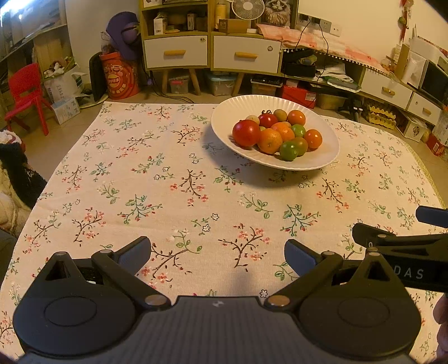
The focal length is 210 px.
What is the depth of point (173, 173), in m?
0.287
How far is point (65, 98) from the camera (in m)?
1.045
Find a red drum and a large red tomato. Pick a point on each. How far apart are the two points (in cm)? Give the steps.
Red drum: pixel (120, 75), depth ~ 106.6 cm
Large red tomato: pixel (246, 133), depth ~ 26.3 cm
Offset in the image plane ~ 92.3 cm
Depth offset = 106.6 - 26.3 = 80.3 cm
Straight-line distance = sqrt(offset in the image plane**2 + depth offset**2) = sqrt(92.3**2 + 80.3**2) = 122.3 cm
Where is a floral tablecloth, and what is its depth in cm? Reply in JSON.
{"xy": [168, 196], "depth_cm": 26.2}
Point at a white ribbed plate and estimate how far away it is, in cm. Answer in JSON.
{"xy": [322, 156], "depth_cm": 27.4}
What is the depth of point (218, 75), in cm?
108.0
